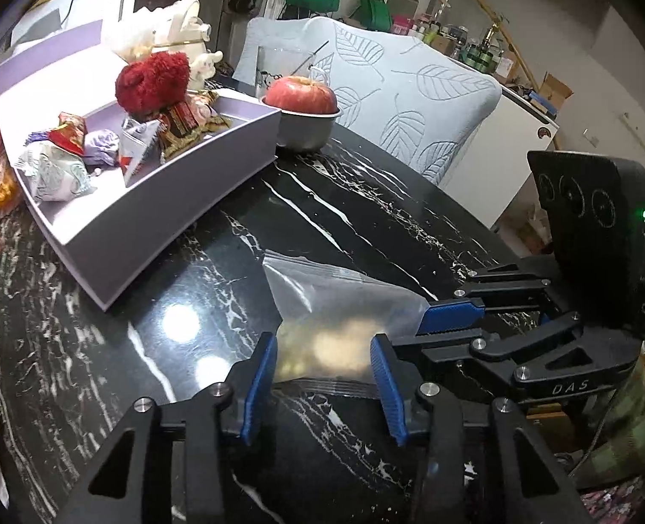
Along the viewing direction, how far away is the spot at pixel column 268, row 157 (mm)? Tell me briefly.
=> The spot at pixel column 268, row 157 has a depth from the camera of 247 millimetres.
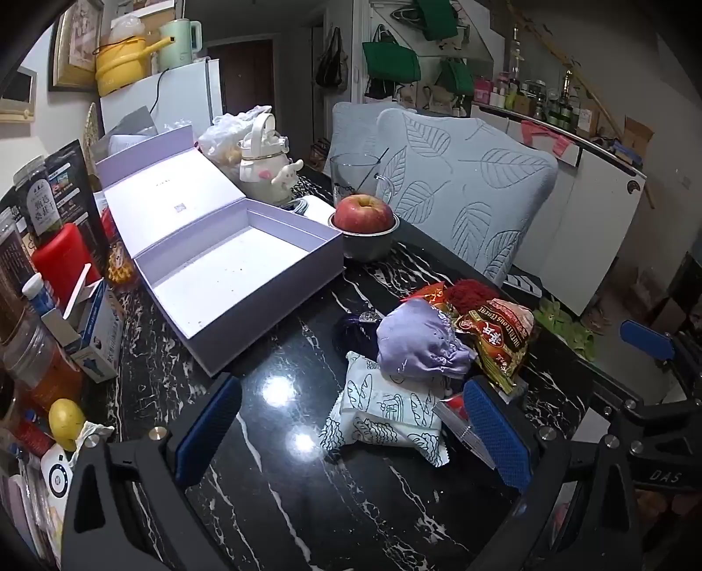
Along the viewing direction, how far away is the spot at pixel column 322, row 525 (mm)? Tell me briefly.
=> The spot at pixel column 322, row 525 has a depth from the camera of 147 millimetres.
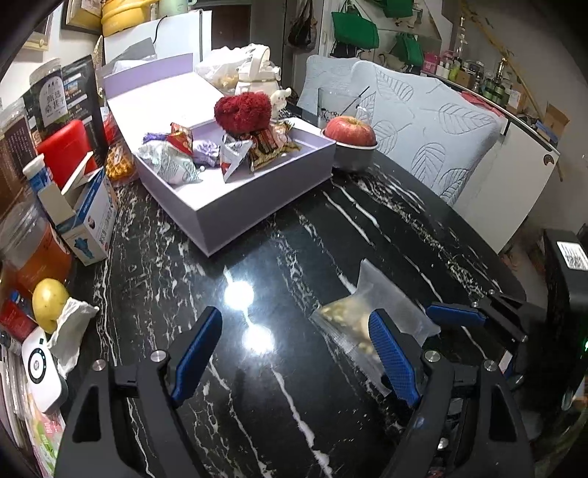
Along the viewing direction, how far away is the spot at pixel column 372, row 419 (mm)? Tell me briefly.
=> The spot at pixel column 372, row 419 has a depth from the camera of 126 millimetres.
